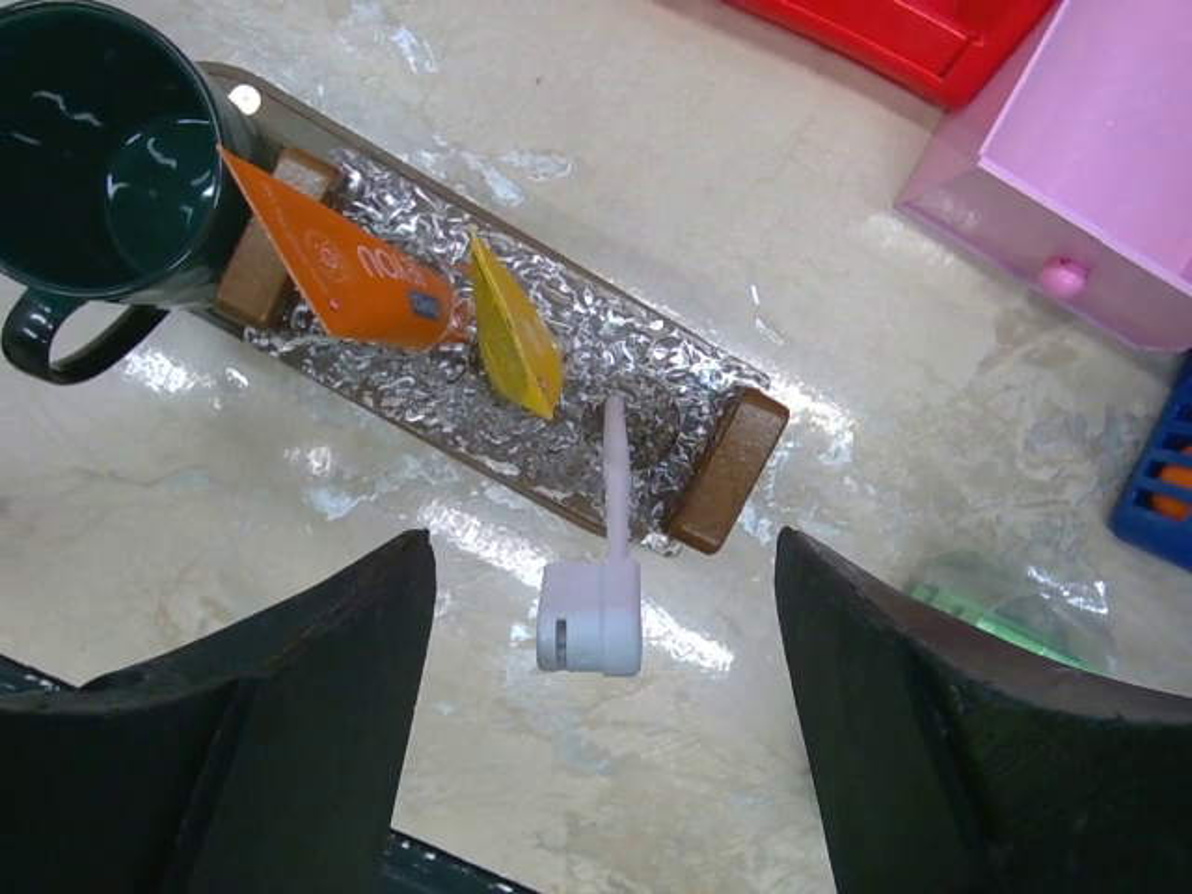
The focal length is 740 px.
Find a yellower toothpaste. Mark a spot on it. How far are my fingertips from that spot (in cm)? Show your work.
Where the fingertips would meet: at (603, 546), depth ≈ 14.9 cm
Yellower toothpaste: at (513, 345), depth ≈ 17.4 cm
Forward = object depth − fingertip depth = 17.4 − 14.9 = 2.5 cm
Right of the fingertips ≈ -2.2 cm
Down from the fingertips ≈ -4.5 cm
Total distance = √(forward² + right² + down²) = √(2.5² + (-2.2)² + (-4.5)²) = 5.6 cm
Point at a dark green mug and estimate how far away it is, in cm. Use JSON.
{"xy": [103, 159], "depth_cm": 28.3}
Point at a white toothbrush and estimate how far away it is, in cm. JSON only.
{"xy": [611, 541], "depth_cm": 18.8}
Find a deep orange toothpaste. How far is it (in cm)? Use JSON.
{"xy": [345, 280], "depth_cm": 18.1}
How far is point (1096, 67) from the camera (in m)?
0.34
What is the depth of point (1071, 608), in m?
0.33
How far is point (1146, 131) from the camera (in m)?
0.35
